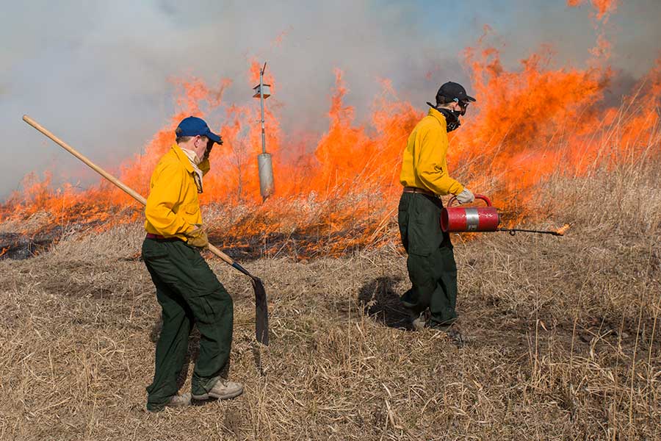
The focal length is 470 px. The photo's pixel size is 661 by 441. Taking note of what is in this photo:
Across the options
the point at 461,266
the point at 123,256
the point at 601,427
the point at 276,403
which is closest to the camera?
the point at 601,427

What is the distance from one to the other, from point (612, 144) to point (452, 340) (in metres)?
6.26

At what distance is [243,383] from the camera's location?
3359mm

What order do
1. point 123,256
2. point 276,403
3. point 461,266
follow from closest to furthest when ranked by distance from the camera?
point 276,403, point 461,266, point 123,256

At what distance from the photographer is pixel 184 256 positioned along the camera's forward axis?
2887 mm

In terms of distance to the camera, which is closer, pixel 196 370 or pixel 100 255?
pixel 196 370

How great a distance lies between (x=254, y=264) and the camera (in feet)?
21.6

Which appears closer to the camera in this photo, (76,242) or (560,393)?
(560,393)

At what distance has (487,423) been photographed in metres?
2.58

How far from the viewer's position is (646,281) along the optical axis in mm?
4637

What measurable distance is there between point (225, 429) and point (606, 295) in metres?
3.45

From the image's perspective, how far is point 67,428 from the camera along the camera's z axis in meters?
2.97

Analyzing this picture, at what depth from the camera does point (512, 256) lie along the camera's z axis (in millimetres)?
5672

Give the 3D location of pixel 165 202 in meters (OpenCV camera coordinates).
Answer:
(-0.95, -0.10, 2.72)

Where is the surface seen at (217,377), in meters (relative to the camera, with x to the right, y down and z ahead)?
(-0.74, 1.03, 3.10)

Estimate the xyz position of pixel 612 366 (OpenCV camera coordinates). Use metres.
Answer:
(1.82, 0.94, 3.05)

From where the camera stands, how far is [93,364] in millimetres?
3562

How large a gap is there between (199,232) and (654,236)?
6.06 metres

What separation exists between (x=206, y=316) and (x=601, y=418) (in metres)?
2.33

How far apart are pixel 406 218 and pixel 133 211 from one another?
7596 millimetres

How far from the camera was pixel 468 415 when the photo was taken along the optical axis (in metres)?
2.65

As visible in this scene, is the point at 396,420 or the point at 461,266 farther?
the point at 461,266

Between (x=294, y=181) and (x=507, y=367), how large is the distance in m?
10.1
